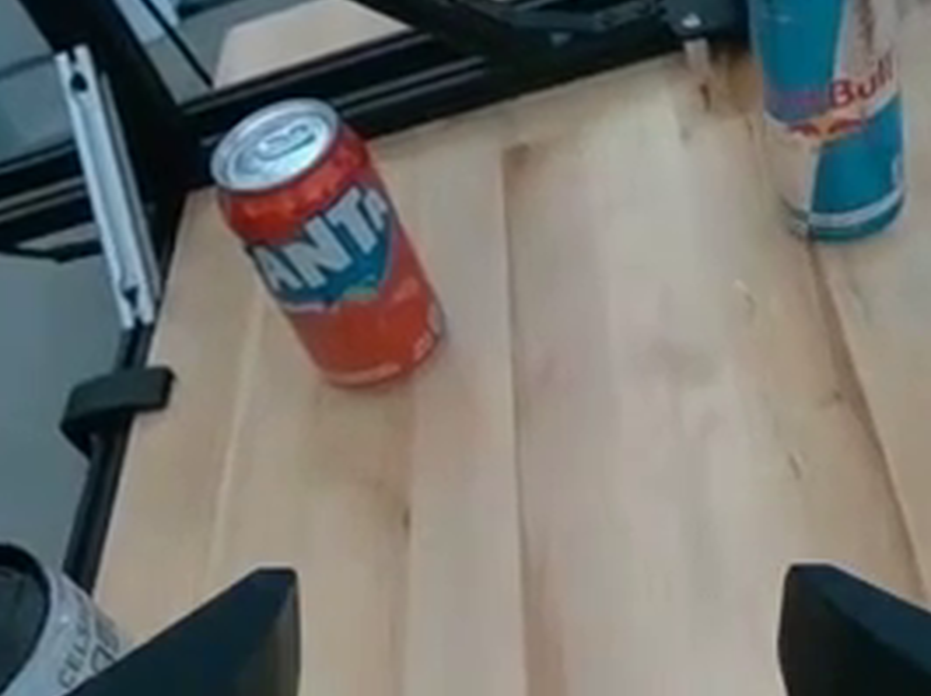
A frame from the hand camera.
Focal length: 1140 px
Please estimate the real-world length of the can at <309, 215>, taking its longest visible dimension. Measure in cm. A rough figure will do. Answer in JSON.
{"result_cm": 13}

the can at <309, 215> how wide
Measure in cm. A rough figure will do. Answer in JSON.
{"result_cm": 6}

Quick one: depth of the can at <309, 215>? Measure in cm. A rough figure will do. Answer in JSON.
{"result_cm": 45}

